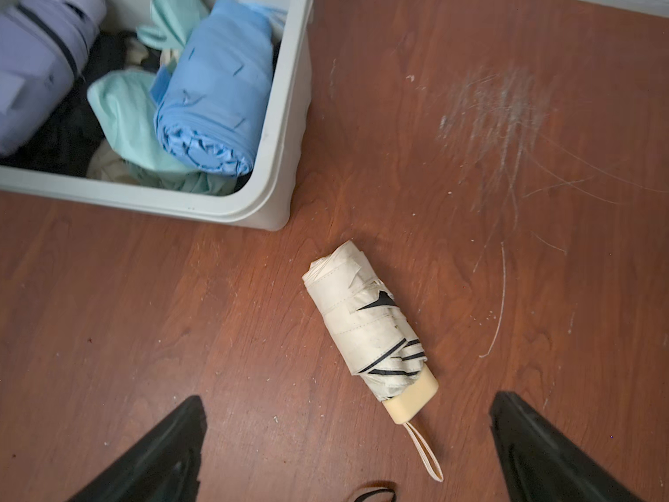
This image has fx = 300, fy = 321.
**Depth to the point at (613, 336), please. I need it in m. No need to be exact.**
The depth is 0.28 meters.

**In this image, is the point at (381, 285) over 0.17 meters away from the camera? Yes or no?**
yes

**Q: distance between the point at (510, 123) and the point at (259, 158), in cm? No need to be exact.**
Approximately 30 centimeters.

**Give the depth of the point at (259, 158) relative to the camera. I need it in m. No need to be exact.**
It's 0.19 meters away.

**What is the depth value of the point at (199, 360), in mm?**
319 millimeters.

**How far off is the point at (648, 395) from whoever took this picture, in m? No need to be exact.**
Around 0.27 meters.

